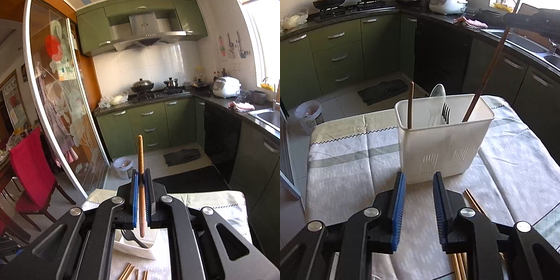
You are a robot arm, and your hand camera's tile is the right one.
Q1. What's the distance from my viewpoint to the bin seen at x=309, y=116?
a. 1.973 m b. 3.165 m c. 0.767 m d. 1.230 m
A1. d

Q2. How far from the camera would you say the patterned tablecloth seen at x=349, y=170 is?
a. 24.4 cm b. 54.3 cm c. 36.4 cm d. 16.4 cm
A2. c

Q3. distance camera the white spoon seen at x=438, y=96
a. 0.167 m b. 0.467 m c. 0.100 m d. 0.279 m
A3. d

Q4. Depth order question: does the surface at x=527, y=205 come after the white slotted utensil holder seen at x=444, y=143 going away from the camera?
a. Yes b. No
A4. a

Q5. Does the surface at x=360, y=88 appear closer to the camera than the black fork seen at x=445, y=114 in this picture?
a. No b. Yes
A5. a

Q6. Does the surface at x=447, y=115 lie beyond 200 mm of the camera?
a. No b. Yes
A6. b

